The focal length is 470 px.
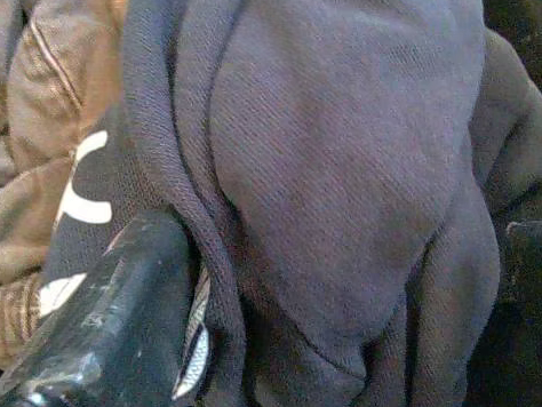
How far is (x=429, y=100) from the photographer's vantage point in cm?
8.5

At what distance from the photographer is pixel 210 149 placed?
92mm

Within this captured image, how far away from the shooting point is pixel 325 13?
3.52 inches

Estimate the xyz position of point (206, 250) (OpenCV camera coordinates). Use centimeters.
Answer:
(-1.2, 0.9, 9.2)

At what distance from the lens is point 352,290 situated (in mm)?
84

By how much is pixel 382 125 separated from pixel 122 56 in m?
0.06

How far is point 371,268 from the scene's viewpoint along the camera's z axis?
3.25 inches

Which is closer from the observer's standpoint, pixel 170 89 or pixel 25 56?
pixel 170 89

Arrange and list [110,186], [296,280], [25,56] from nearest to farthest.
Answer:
[296,280] < [110,186] < [25,56]

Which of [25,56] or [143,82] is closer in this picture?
[143,82]

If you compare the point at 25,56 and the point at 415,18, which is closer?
the point at 415,18

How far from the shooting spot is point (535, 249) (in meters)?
0.09

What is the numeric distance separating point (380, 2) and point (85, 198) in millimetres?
83

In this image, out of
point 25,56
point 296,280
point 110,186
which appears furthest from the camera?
point 25,56

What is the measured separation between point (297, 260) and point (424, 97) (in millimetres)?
39

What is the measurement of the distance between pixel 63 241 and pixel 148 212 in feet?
0.11

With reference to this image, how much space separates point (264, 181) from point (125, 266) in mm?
28

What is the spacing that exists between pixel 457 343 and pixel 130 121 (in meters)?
0.08

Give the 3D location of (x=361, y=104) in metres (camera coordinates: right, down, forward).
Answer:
(0.017, -0.018, 0.084)

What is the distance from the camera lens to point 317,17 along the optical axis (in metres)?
0.09

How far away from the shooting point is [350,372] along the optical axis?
3.76 inches

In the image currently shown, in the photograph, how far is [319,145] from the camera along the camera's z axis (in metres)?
0.08

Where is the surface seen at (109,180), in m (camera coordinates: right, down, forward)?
(-0.038, -0.006, 0.114)
